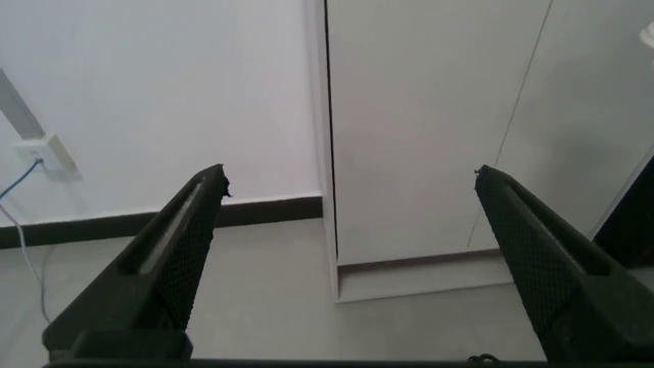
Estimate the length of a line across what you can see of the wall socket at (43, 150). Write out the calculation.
Real span ≈ 5.9 cm
Edge pixels: (41, 138), (47, 169)
Span in the image = sqrt((47 - 41)^2 + (169 - 138)^2) = 32 px
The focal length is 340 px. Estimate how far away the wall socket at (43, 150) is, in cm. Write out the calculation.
Depth = focal length * real span / span in the image = 340 * 5.9 / 32 = 62.7 cm
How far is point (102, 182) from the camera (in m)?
0.68
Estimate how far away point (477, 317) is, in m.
0.62
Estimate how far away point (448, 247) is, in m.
0.57
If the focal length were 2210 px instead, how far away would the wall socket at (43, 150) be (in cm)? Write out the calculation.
Depth = focal length * real span / span in the image = 2210 * 5.9 / 32 = 407.5 cm
